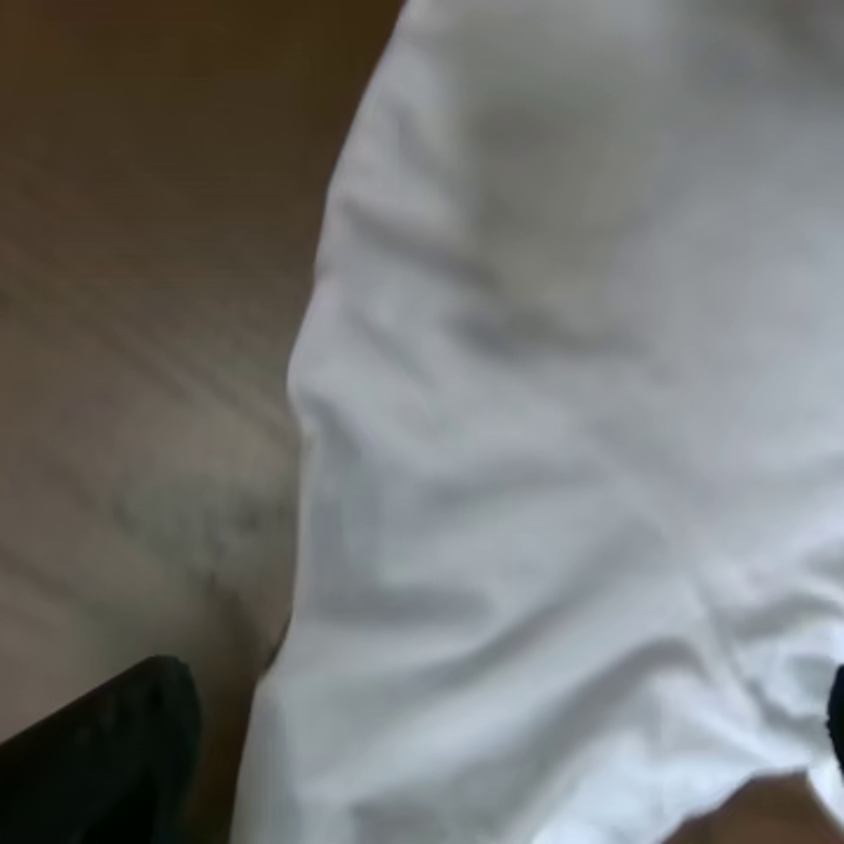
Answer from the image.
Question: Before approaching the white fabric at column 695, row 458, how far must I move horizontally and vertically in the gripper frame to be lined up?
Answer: You'd move 0.055 m to the right and 0.042 m down.

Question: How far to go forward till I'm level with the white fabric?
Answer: 0.137 m in the pointing direction.

